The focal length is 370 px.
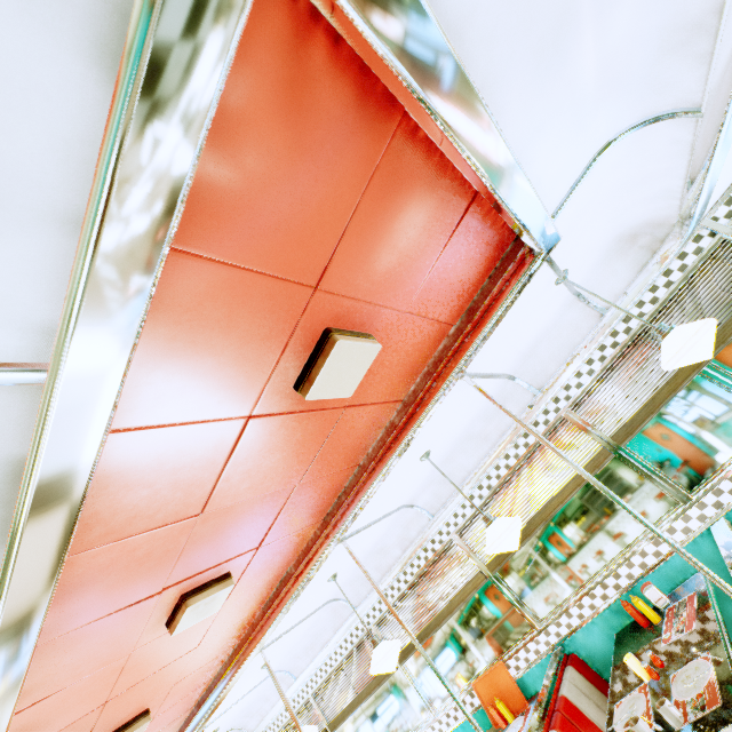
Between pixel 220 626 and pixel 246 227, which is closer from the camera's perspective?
pixel 246 227

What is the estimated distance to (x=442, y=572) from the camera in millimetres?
4602

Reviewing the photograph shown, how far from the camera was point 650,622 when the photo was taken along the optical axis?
3.14m

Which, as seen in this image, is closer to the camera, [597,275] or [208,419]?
[208,419]

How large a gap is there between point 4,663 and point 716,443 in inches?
183

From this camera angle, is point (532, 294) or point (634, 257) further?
point (634, 257)

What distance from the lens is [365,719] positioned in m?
5.26

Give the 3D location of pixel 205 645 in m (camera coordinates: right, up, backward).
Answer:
(-1.42, -2.47, -3.23)

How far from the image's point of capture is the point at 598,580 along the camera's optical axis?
356cm

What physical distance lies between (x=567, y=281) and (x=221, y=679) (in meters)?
5.28

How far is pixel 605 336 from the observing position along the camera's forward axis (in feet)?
11.7

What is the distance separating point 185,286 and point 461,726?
586cm

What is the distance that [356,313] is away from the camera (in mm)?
1687

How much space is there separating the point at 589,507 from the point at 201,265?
4.13 m

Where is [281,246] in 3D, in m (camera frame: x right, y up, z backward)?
(-0.28, 0.39, -1.20)

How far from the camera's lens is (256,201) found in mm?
1057

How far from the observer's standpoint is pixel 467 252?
1.99m

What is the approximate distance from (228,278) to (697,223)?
12.1 feet

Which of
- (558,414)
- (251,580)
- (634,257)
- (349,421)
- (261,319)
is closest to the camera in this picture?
(261,319)

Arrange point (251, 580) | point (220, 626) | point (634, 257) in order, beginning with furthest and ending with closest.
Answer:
point (634, 257), point (220, 626), point (251, 580)

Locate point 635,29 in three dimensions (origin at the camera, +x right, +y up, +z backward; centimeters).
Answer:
(102, 128, -139)

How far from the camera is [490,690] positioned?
162 inches

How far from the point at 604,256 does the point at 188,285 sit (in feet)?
11.8
